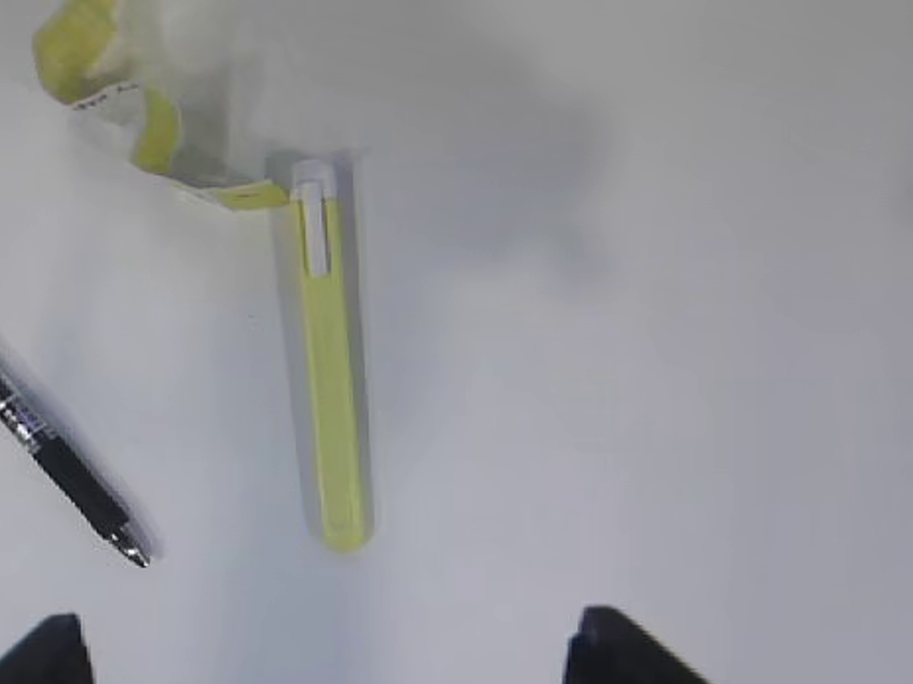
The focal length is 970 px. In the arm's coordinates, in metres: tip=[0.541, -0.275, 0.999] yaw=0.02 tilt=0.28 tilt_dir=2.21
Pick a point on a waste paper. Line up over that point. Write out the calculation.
Waste paper: at (123, 89)
Going straight down, the gripper lands at: (413, 392)
Offset right in the picture ≈ -0.095 m
Offset up in the picture ≈ 0.096 m
Picture right, in the arm's axes = (cos(yaw), sin(yaw)) = (cos(0.02), sin(0.02)) = (1.000, 0.020)
Picture up, in the arm's axes = (-sin(yaw), cos(yaw)) = (-0.020, 1.000)
Move = offset right × picture right + offset up × picture up = -0.095 × (1.000, 0.020) + 0.096 × (-0.020, 1.000) = (-0.097, 0.094) m
Goal = tip + move = (0.541, -0.275) + (-0.097, 0.094) = (0.444, -0.181) m
Distance to move = √((-0.097)² + 0.094²) = 0.135 m
Lined up before the move (within 0.02 m)? 0.135 ≥ 0.02, so no
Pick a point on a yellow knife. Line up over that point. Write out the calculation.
Yellow knife: at (330, 375)
Going straight down, the gripper lands at: (413, 392)
Offset right in the picture ≈ -0.027 m
Offset up in the picture ≈ 0.006 m
Picture right, in the arm's axes = (cos(yaw), sin(yaw)) = (cos(0.02), sin(0.02)) = (1.000, 0.020)
Picture up, in the arm's axes = (-sin(yaw), cos(yaw)) = (-0.020, 1.000)
Move = offset right × picture right + offset up × picture up = -0.027 × (1.000, 0.020) + 0.006 × (-0.020, 1.000) = (-0.027, 0.005) m
Goal = tip + move = (0.541, -0.275) + (-0.027, 0.005) = (0.514, -0.270) m
Distance to move = √((-0.027)² + 0.005²) = 0.027 m
Lined up before the move (within 0.02 m)? 0.027 ≥ 0.02, so no
